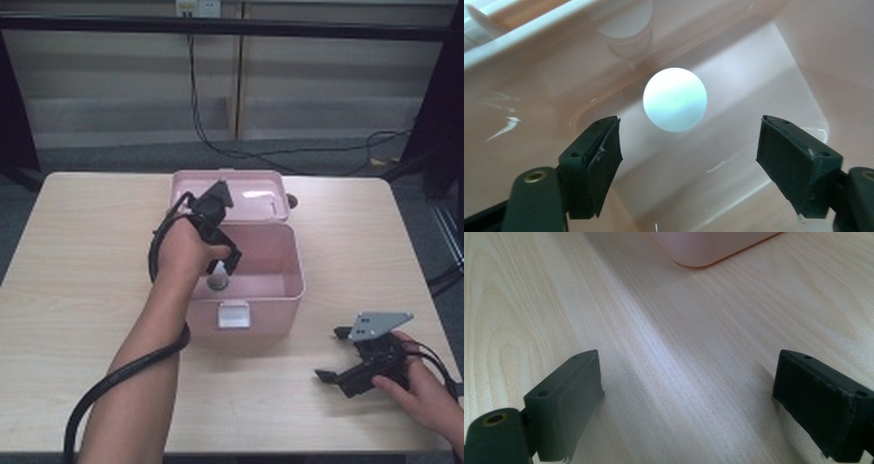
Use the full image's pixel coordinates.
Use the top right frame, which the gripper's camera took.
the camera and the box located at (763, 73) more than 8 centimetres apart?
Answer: Yes
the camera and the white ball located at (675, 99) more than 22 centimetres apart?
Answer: No
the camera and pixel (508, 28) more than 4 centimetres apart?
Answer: Yes
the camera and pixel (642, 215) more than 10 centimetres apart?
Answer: Yes
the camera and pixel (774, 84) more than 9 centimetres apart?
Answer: Yes
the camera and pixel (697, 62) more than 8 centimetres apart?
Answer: Yes
